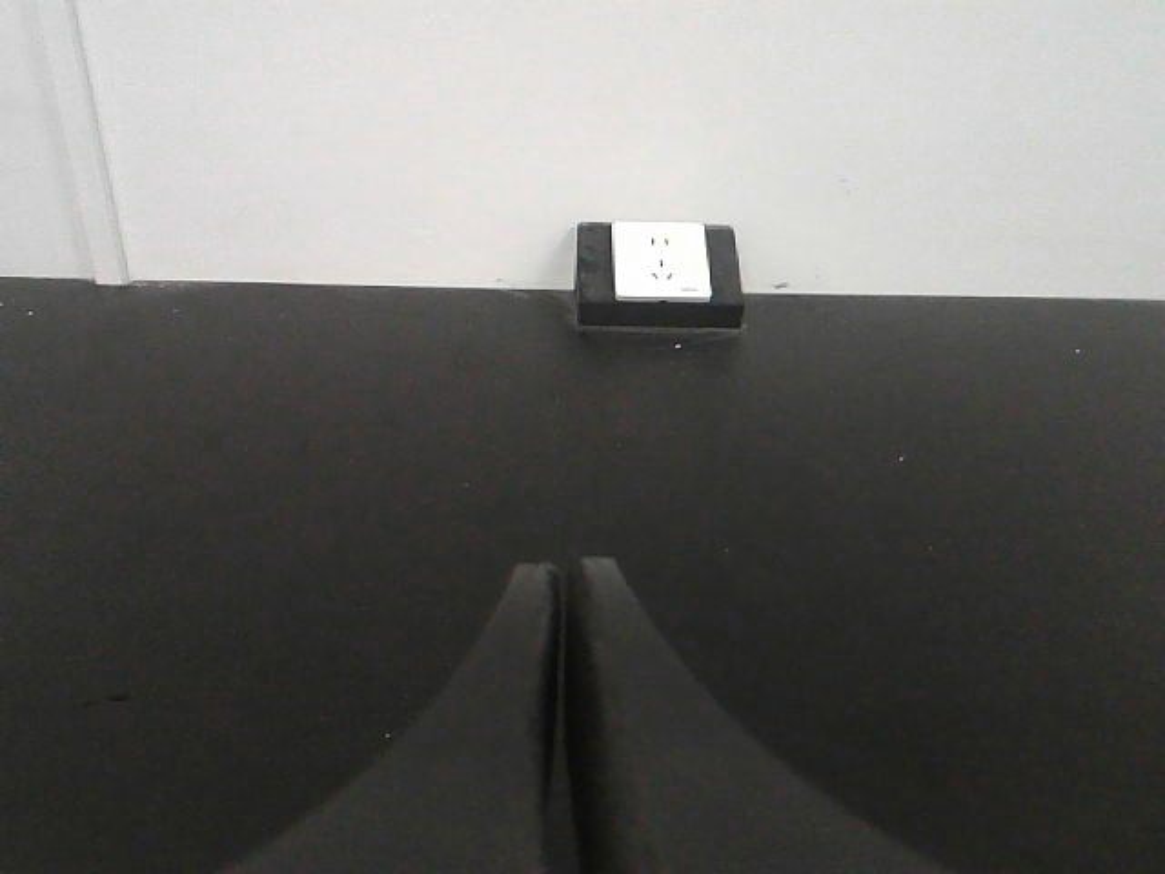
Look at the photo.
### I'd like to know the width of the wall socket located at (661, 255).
Roughly 8.4 centimeters.

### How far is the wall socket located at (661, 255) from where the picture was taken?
About 80.2 centimeters from the camera.

